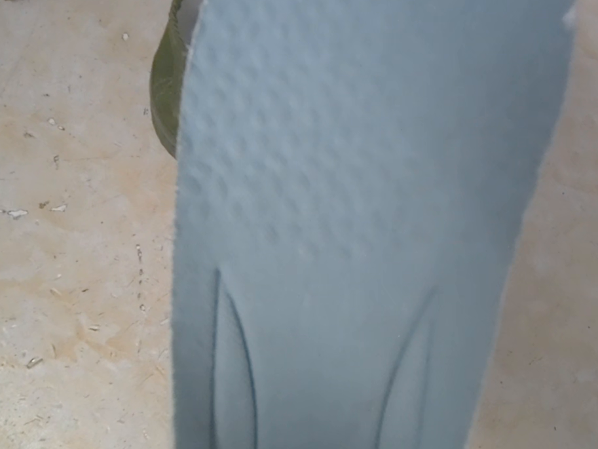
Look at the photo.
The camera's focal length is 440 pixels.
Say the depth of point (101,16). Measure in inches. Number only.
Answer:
10.6
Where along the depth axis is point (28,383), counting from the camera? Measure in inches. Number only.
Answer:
9.3
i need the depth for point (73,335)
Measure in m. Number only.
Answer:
0.242
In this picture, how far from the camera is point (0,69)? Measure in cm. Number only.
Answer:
26.0
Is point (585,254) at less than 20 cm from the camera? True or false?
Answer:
False.
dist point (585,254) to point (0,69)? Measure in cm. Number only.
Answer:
37.0
